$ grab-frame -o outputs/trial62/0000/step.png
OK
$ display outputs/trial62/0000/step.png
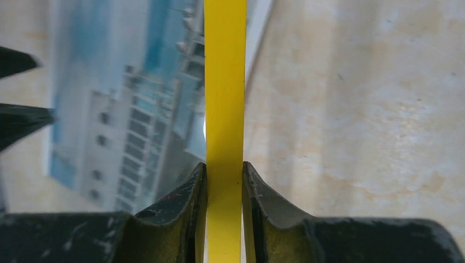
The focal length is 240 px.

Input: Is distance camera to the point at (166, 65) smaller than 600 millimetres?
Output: yes
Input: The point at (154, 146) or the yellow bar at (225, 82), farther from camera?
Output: the point at (154, 146)
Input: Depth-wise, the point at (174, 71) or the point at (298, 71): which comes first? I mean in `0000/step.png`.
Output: the point at (298, 71)
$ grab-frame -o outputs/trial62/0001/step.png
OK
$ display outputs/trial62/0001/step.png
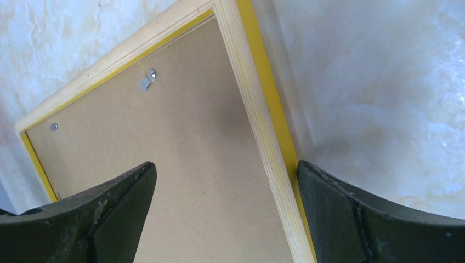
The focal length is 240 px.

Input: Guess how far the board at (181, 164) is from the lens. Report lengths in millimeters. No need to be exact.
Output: 204 millimetres
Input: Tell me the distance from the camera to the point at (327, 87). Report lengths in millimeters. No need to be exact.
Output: 134 millimetres
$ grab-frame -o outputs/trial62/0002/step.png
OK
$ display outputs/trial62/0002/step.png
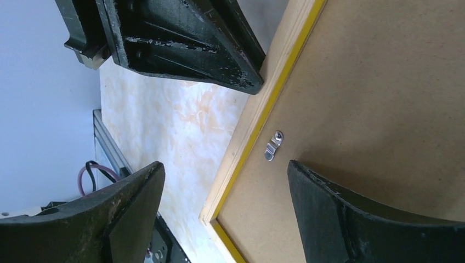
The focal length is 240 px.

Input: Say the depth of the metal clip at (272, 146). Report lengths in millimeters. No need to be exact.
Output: 161 millimetres
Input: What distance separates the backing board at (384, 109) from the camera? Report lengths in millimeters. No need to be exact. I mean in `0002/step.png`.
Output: 108 millimetres
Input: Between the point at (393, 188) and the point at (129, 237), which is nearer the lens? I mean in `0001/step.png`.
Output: the point at (129, 237)
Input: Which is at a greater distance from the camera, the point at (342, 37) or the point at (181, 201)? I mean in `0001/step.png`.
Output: the point at (181, 201)
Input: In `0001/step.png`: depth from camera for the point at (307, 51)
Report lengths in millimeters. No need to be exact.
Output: 134 millimetres
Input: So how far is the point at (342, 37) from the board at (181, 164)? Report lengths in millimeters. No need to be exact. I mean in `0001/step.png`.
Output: 152 millimetres
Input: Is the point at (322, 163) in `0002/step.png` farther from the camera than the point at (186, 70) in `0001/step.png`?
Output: no
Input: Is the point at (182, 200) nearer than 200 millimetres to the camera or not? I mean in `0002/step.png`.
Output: no
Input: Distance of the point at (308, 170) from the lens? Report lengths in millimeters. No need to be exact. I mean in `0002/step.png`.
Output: 123 millimetres
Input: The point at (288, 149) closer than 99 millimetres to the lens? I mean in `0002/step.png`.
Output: no
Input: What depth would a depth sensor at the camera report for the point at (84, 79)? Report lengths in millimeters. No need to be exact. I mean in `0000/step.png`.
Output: 327 millimetres
